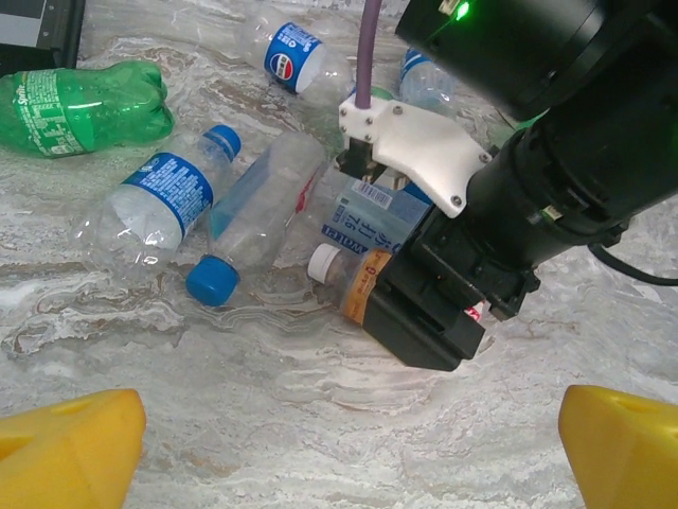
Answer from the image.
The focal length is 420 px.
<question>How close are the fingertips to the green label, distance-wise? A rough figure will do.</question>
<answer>About 32 cm from the green label.</answer>
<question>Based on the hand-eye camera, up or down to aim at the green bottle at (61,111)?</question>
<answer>It's up.</answer>
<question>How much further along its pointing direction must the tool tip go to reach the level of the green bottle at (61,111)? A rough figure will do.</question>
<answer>The green bottle at (61,111): 24 cm.</answer>
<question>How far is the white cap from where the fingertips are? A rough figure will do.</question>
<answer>23 cm.</answer>
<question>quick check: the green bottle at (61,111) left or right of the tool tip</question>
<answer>Left for the green bottle at (61,111).</answer>
